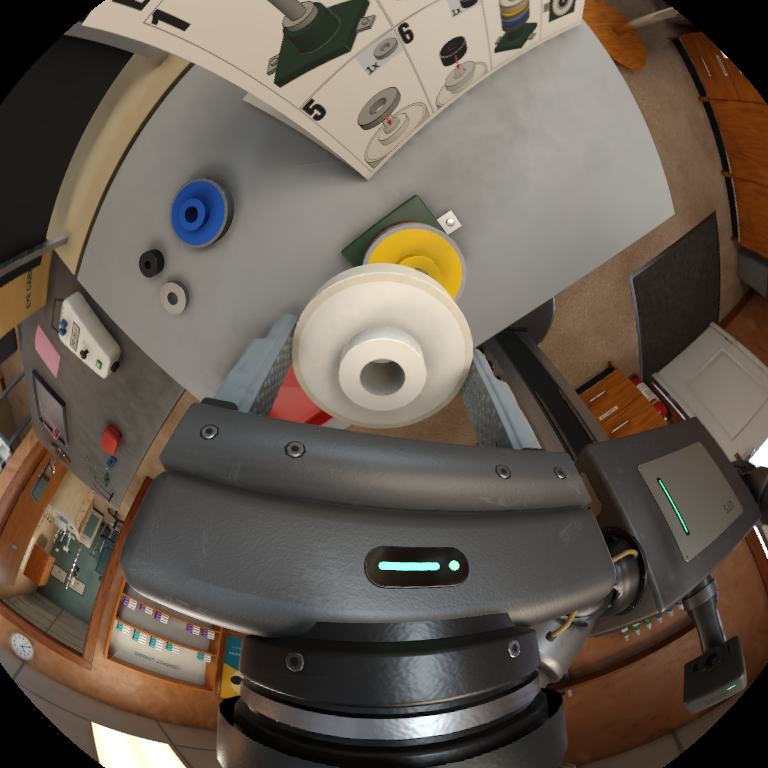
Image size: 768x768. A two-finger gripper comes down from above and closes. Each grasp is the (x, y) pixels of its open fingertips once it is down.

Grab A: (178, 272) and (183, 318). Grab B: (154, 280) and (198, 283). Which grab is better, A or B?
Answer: A

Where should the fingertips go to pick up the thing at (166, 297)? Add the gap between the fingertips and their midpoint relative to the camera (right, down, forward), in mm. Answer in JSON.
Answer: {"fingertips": [[155, 294], [198, 299]], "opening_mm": 84, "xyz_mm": [-300, -126, 324]}

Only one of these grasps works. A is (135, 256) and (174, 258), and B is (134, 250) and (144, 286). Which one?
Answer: A

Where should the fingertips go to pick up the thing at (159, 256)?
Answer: [[148, 243], [159, 280]]

